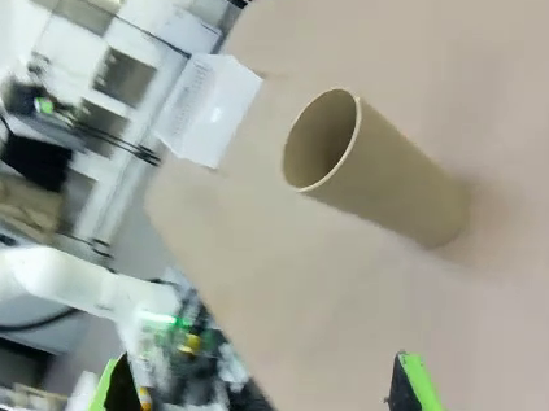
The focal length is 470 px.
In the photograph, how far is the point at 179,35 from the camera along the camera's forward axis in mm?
3888

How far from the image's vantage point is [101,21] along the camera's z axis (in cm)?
361.9

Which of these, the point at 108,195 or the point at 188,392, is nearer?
the point at 188,392

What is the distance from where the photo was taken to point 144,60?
3896 millimetres

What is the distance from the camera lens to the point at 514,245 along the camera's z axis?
1.139ft

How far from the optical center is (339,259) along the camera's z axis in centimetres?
51.1

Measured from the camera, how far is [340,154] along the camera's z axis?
39.9 cm

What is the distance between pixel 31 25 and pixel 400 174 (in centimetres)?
395.2

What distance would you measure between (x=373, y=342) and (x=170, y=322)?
2.249ft

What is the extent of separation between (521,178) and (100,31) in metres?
3.963

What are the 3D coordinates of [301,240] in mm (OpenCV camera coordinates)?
(34, 43, 577)

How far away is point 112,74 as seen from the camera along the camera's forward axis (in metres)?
3.810

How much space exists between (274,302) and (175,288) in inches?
22.21

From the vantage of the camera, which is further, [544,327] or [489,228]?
[489,228]

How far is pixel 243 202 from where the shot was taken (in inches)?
28.81

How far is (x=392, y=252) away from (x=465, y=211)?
0.288 ft

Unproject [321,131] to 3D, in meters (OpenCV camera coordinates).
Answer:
(0.039, -0.061, 0.385)

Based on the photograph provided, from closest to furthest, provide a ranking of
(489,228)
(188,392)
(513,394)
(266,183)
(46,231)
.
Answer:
1. (513,394)
2. (489,228)
3. (266,183)
4. (188,392)
5. (46,231)

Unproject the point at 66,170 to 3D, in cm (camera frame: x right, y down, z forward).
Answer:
(-178.3, -31.0, 378.5)

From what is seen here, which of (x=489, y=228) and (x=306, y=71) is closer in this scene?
(x=489, y=228)

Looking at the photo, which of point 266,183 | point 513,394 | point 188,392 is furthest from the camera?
point 188,392

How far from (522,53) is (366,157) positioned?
0.744ft

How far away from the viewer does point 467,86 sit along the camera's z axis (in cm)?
44.9
